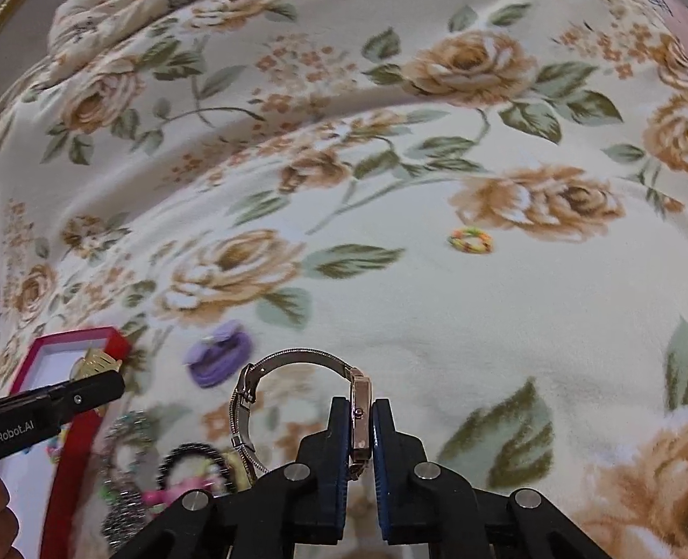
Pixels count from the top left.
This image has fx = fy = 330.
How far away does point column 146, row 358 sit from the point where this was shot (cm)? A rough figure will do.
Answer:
25
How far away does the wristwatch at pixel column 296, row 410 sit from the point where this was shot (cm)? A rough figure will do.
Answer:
17
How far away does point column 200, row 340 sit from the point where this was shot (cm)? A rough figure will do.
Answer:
21
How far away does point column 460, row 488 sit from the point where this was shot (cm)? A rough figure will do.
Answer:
6
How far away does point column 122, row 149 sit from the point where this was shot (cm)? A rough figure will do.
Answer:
42
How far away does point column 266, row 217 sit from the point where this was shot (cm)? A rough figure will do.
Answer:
33
